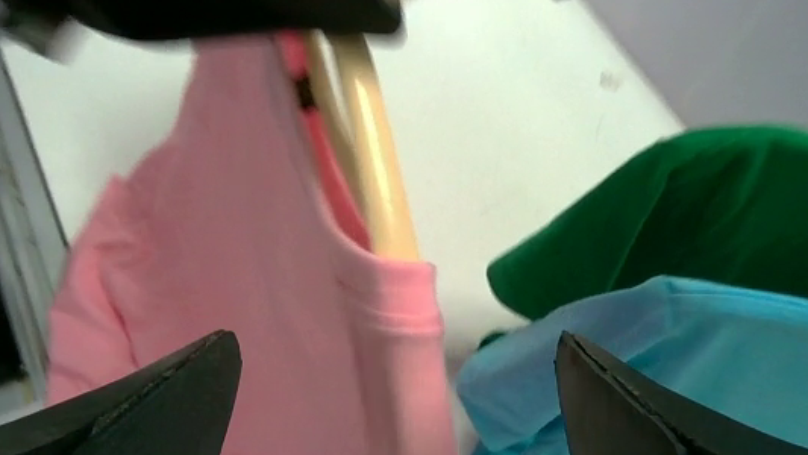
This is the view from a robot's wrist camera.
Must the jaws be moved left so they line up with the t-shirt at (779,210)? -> no
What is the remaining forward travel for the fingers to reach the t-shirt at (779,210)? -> 12.6 cm
